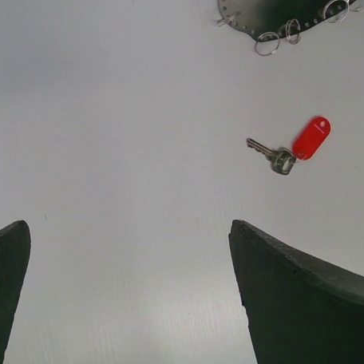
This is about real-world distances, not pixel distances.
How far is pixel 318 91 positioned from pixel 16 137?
298 millimetres

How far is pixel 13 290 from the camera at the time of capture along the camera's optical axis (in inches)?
4.70

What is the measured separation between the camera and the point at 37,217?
0.306 meters

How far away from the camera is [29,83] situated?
0.301m

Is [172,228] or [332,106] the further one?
[332,106]

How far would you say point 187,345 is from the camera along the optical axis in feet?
1.120

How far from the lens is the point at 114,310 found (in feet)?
1.063

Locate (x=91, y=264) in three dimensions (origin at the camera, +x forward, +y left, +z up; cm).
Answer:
(31.8, 8.7, -7.8)

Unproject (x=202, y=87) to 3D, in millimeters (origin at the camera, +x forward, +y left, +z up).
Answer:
(338, -18, 91)

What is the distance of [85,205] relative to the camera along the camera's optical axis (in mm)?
315

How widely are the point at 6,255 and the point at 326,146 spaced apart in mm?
333

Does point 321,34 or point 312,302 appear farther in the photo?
point 321,34

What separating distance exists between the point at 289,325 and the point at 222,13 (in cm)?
31.6

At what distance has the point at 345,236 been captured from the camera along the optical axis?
0.376 metres

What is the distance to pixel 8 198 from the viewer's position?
299 millimetres

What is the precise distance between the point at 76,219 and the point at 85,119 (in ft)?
0.310

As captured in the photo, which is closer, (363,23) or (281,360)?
(281,360)

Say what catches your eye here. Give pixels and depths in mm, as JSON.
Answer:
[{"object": "key", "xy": [283, 161], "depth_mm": 356}]
